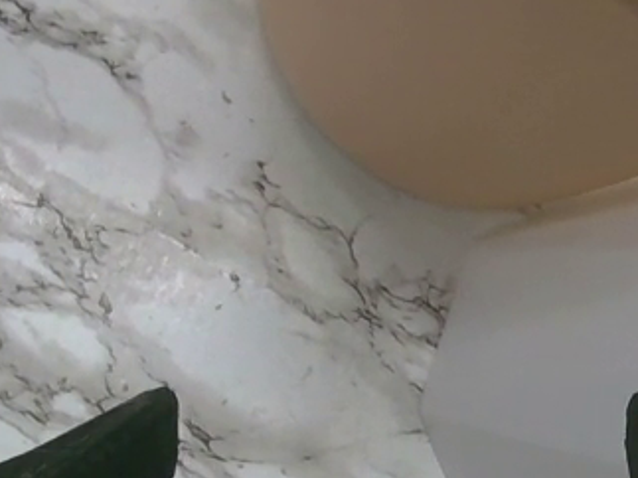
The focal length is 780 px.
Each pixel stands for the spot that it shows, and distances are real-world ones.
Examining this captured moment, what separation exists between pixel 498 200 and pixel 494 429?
9.7 cm

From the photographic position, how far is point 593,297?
0.869 feet

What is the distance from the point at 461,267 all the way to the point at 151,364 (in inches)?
5.96

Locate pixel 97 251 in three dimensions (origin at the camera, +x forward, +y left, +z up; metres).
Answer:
(0.343, 0.092, -0.006)

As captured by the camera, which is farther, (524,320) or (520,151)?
(524,320)

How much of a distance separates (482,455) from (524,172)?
4.84 inches

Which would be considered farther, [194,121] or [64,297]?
[194,121]

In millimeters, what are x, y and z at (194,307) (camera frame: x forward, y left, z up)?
(348, 53, -30)

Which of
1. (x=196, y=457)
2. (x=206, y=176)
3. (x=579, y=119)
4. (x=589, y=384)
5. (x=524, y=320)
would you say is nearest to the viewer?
(x=579, y=119)

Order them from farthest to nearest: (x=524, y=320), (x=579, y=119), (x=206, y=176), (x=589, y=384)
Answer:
1. (x=206, y=176)
2. (x=524, y=320)
3. (x=589, y=384)
4. (x=579, y=119)

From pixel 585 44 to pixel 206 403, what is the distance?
0.226m

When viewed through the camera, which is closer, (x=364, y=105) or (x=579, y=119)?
(x=579, y=119)

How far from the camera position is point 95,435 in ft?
0.394

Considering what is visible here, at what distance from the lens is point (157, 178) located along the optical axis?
354 millimetres

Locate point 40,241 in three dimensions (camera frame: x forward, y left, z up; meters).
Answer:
(0.339, 0.113, -0.002)

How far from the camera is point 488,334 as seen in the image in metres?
0.320

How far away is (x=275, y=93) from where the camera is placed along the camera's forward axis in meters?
0.373

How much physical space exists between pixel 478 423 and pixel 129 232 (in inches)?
6.69

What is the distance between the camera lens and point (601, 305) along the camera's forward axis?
0.851 ft

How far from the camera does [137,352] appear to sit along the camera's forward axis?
340 millimetres

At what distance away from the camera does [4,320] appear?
331 millimetres

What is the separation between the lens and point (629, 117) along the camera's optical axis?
20.9 centimetres

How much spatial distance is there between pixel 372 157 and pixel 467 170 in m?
0.052
